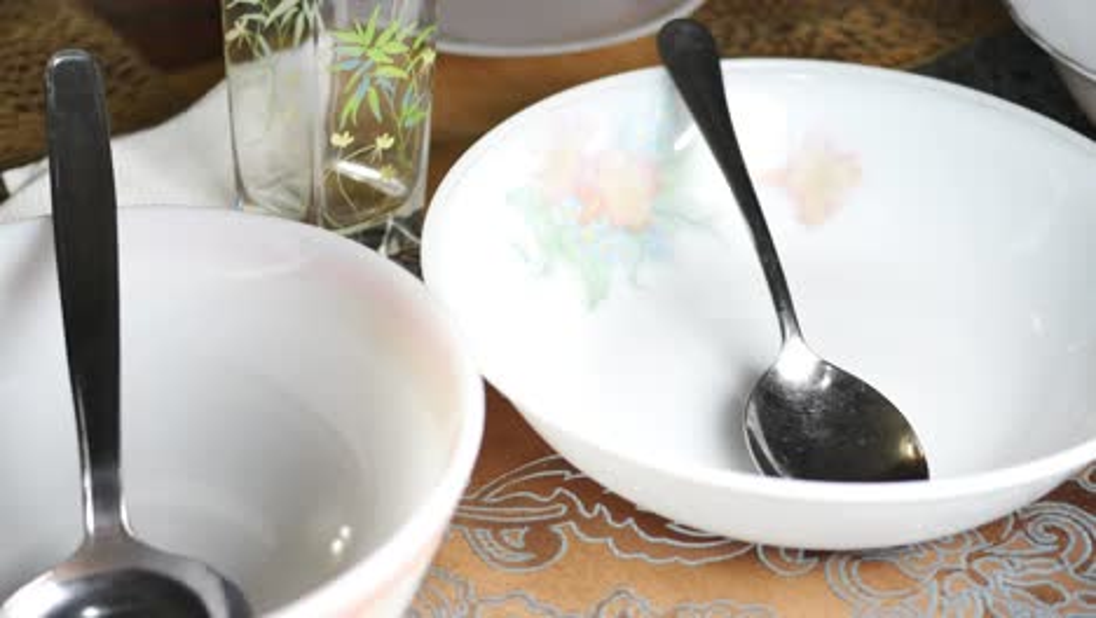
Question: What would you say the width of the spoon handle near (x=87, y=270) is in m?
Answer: That'd be about 0.016 meters.

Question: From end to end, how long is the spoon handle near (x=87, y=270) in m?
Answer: Probably 0.138 meters.

